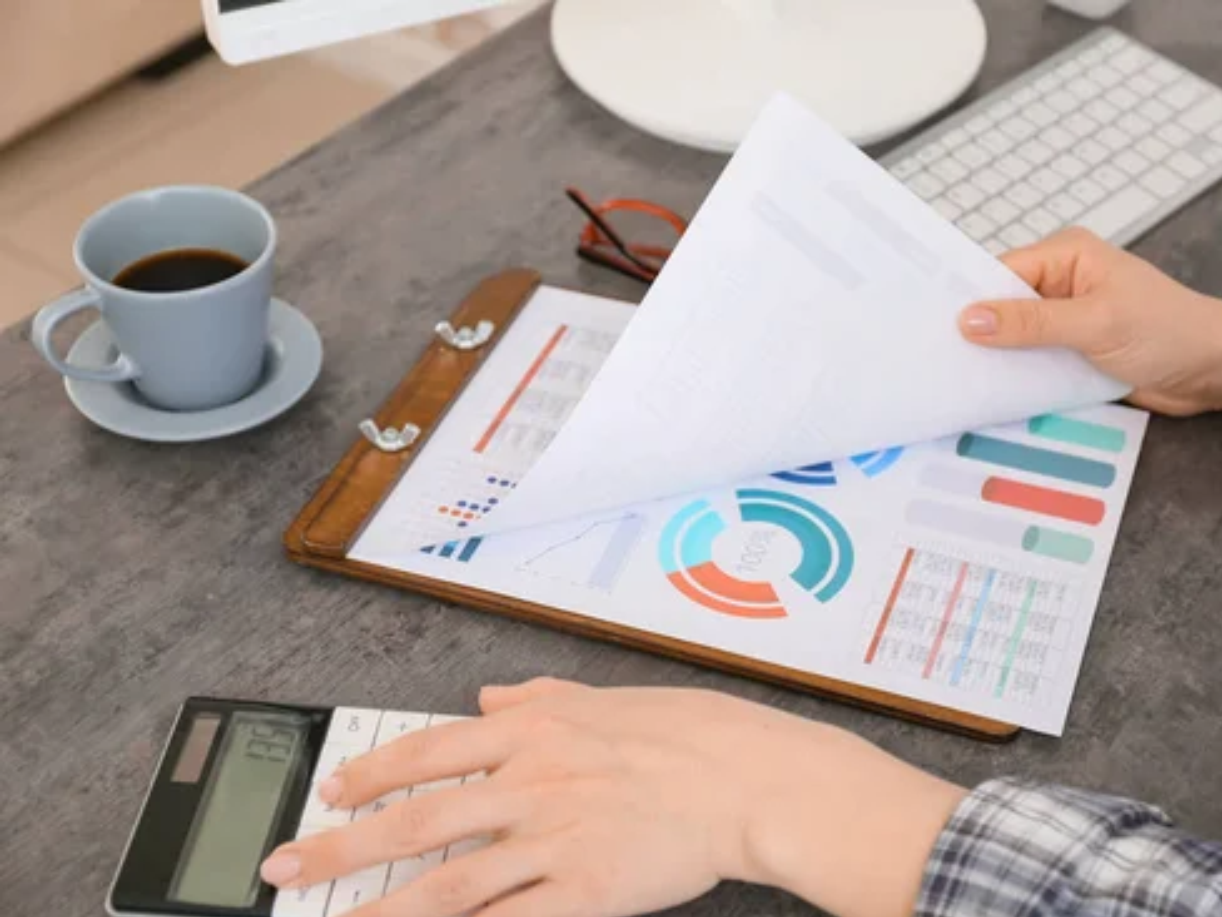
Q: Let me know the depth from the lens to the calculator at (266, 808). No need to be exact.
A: The distance from the camera to the calculator at (266, 808) is 0.91 m.
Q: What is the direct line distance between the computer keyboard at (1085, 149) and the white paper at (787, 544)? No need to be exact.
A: The real-world distance between the computer keyboard at (1085, 149) and the white paper at (787, 544) is approximately 0.31 m.
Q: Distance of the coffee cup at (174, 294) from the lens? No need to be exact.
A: Looking through the camera, the coffee cup at (174, 294) is about 1.00 m away.
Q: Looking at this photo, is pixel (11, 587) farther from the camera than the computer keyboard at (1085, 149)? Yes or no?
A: no
